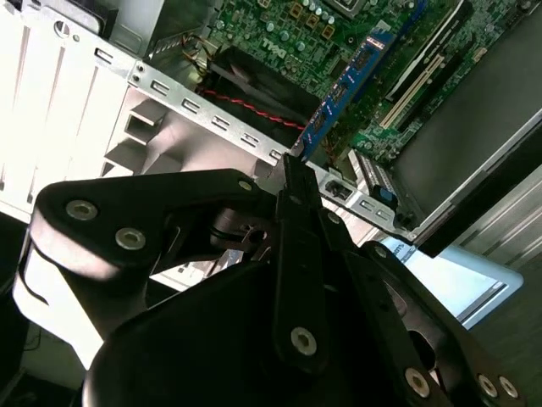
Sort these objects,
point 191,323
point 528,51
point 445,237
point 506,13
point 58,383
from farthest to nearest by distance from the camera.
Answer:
1. point 58,383
2. point 506,13
3. point 528,51
4. point 445,237
5. point 191,323

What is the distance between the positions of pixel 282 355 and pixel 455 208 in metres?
0.23

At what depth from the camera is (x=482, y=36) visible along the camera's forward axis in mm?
319

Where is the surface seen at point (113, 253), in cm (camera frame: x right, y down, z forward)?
(-3.2, 1.1, 6.9)

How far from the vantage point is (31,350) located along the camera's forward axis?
74.82 inches

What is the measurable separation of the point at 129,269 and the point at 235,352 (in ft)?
0.09

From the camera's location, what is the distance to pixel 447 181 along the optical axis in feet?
0.95

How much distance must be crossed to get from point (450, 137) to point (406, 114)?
60 millimetres

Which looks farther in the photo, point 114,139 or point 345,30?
point 114,139

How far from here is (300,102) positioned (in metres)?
0.28

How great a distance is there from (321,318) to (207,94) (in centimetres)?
18.7

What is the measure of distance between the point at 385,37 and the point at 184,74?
0.548 ft

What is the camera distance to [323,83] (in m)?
0.35

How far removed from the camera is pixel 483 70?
320 mm

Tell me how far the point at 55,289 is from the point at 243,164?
35.2 centimetres

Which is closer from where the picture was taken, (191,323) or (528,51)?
(191,323)

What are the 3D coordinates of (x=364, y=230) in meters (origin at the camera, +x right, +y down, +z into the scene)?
(0.130, 0.040, 0.461)

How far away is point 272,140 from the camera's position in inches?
8.89

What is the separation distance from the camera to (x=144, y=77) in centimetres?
21.1

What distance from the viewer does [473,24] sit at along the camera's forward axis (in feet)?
1.03

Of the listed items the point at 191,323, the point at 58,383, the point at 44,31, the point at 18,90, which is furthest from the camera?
the point at 58,383

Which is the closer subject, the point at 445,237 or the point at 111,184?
the point at 111,184

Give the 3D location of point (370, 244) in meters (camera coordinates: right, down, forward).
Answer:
(0.038, 0.017, 0.127)
